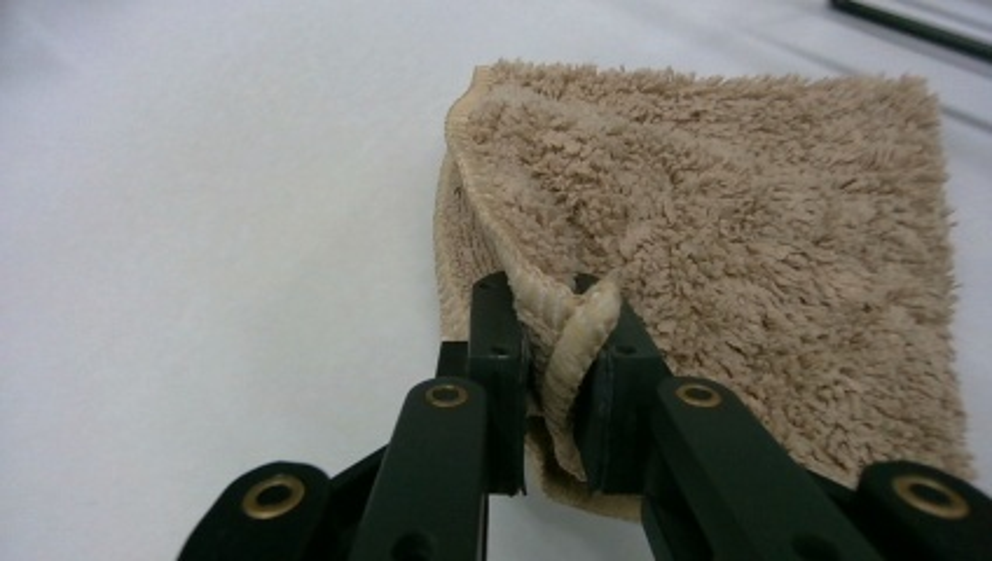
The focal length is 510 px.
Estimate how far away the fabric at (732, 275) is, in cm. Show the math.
Actual span ≈ 13.0 cm
Endpoints: (440, 302), (950, 256)
Span in the image = sqrt((950 - 440)^2 + (302 - 256)^2) = 512 px
Depth = focal length * actual span / span in the image = 510 * 13.0 / 512 = 12.9 cm
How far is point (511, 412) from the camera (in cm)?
7.8
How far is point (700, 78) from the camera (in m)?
0.173
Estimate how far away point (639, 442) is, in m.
0.079
